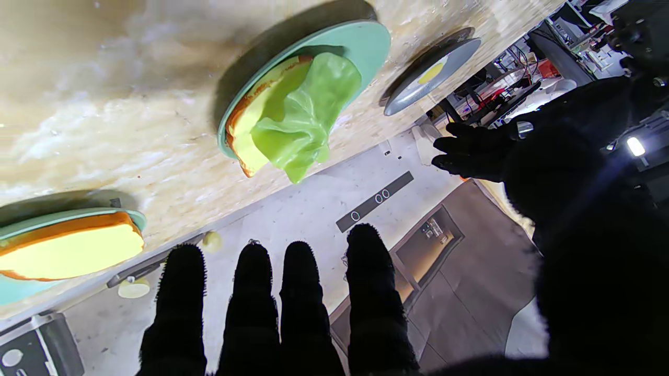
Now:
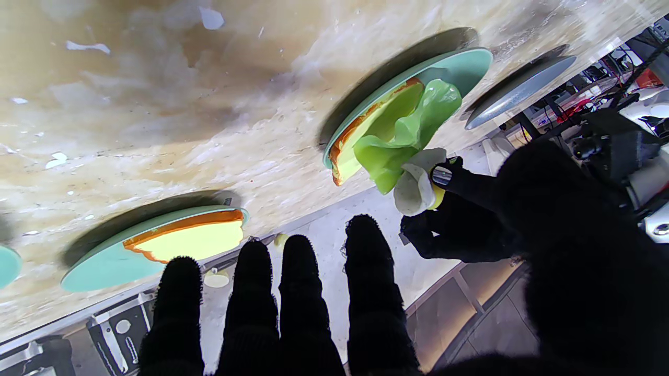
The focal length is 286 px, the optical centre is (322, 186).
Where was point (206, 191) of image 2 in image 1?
[73, 192]
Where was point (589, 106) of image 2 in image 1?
[504, 95]
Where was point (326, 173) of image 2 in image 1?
[238, 164]
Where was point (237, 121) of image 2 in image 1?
[72, 102]
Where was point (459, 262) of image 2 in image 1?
[395, 244]
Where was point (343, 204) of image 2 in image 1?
[278, 196]
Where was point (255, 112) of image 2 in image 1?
[97, 90]
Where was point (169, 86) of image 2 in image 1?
out of view
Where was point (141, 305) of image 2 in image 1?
[36, 329]
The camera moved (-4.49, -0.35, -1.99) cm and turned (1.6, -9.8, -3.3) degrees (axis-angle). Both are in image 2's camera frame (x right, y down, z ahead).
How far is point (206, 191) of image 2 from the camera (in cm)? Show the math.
Same point in image 1: (73, 192)
Lens distortion: small
With the camera's turn undone = (73, 192) rotated by (-1.6, 9.8, 3.3) degrees = (148, 187)
Shift in x = 148 − 206 = -58 px
Pixels from centre = 148 − 322 = -174 px
Depth = (focal length × move right − pixels from centre × move ahead) ÷ shift = (286 × (-4.49) − (-174) × (-1.99)) ÷ (-58) = (-1284.14 − 346.26) ÷ (-58) = -1630.4 ÷ (-58) = 28.1 cm
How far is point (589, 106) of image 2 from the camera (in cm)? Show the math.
Same point in image 1: (504, 95)
Lens distortion: small
With the camera's turn undone = (504, 95) rotated by (-1.6, 9.8, 3.3) degrees = (586, 105)
Shift in x = 586 − 589 = -3 px, too small to triangulate
Depth by eye ≈ 131.8 cm
